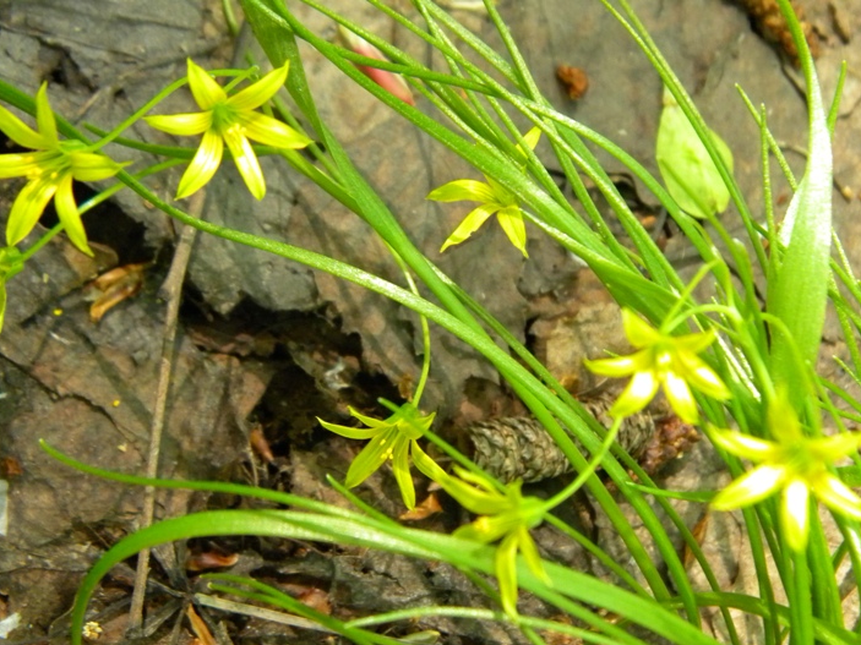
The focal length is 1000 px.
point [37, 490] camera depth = 11.7 centimetres
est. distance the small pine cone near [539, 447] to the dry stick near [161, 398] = 4.7 centimetres
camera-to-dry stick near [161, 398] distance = 12.1 centimetres
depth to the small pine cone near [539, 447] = 12.5 centimetres
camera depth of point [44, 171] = 9.2 centimetres
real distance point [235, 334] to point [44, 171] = 4.0 centimetres
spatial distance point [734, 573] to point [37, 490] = 8.8 centimetres
